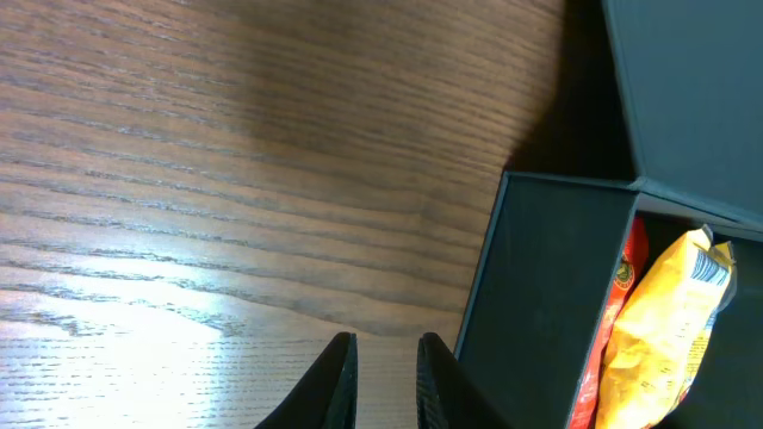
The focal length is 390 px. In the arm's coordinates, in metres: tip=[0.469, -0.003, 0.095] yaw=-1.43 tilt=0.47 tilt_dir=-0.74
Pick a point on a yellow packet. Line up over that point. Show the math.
Yellow packet: at (663, 323)
Going straight down, the gripper lands at: (304, 251)
Gap right in the image: about 0.203 m
Gap up in the image: about -0.051 m
Image right, in the arm's axes = (cos(yaw), sin(yaw)) = (cos(-1.43), sin(-1.43)) = (0.140, -0.990)
Image up, in the arm's axes = (-sin(yaw), cos(yaw)) = (0.990, 0.140)
Move = gap right * image right + gap up * image up = 0.203 * (0.140, -0.990) + (-0.051) * (0.990, 0.140) = (-0.022, -0.208) m
Goal = tip + move = (0.469, -0.003) + (-0.022, -0.208) = (0.447, -0.211) m
Distance to move = sqrt((-0.022)^2 + (-0.208)^2) = 0.209 m
Lined up to begin with (within 0.02 m)? 0.209 >= 0.02, so no
